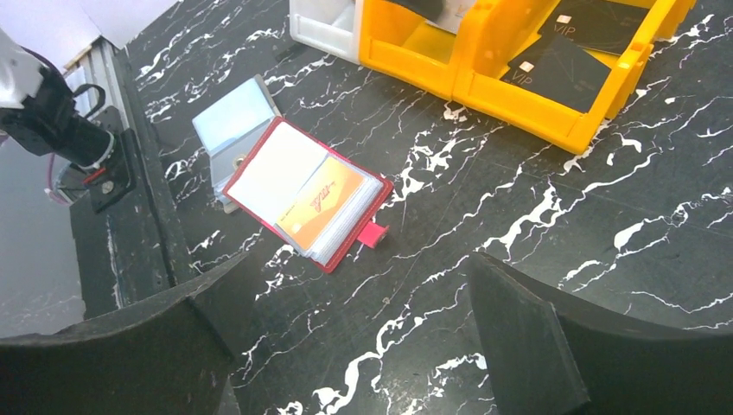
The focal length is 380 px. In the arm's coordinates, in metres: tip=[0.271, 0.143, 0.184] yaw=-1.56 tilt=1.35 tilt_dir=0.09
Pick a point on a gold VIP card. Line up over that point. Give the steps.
Gold VIP card: pixel (334, 181)
Going straight down, the gripper lands at: (436, 327)
Error right in the picture ≈ -0.081 m
Error up in the picture ≈ 0.138 m
Picture right, in the arm's axes = (cos(yaw), sin(yaw)) = (cos(-1.56), sin(-1.56)) = (0.011, -1.000)
Picture up, in the arm's axes = (-sin(yaw), cos(yaw)) = (1.000, 0.011)
Move = error right × picture right + error up × picture up = -0.081 × (0.011, -1.000) + 0.138 × (1.000, 0.011) = (0.137, 0.083) m
Goal = tip + move = (0.271, 0.143) + (0.137, 0.083) = (0.408, 0.226) m
Distance to move = √(0.137² + 0.083²) = 0.160 m
Lined up to begin with (within 0.02 m)? 0.160 ≥ 0.02, so no
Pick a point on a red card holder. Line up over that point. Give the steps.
Red card holder: pixel (367, 231)
Going straight down, the gripper lands at: (436, 327)
Error right in the picture ≈ -0.054 m
Error up in the picture ≈ 0.090 m
Picture right, in the arm's axes = (cos(yaw), sin(yaw)) = (cos(-1.56), sin(-1.56)) = (0.011, -1.000)
Picture up, in the arm's axes = (-sin(yaw), cos(yaw)) = (1.000, 0.011)
Move = error right × picture right + error up × picture up = -0.054 × (0.011, -1.000) + 0.090 × (1.000, 0.011) = (0.089, 0.055) m
Goal = tip + move = (0.271, 0.143) + (0.089, 0.055) = (0.360, 0.198) m
Distance to move = √(0.089² + 0.055²) = 0.105 m
Lined up to begin with (within 0.02 m)? 0.105 ≥ 0.02, so no
